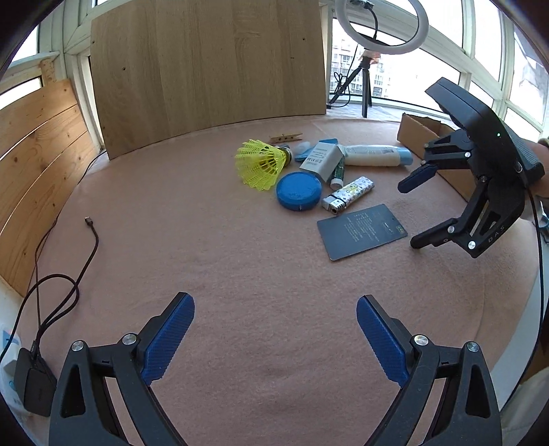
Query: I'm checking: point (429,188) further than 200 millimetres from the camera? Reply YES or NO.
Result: YES
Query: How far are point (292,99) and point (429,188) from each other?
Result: around 359 millimetres
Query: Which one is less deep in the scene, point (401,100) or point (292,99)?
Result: point (292,99)
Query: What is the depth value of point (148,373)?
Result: around 53 millimetres
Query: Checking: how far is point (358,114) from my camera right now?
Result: around 492 millimetres
